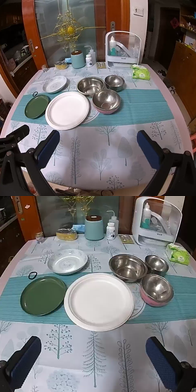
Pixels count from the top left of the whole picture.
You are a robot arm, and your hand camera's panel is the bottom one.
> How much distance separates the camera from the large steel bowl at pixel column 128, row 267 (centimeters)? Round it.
51 centimeters
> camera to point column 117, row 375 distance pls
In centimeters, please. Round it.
27 centimeters
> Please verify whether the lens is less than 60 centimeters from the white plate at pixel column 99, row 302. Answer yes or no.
Yes
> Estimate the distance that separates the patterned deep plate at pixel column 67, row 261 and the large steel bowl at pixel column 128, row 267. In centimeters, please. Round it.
27 centimeters
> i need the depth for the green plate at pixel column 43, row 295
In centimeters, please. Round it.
42 centimeters
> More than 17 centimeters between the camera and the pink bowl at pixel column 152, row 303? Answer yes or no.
Yes
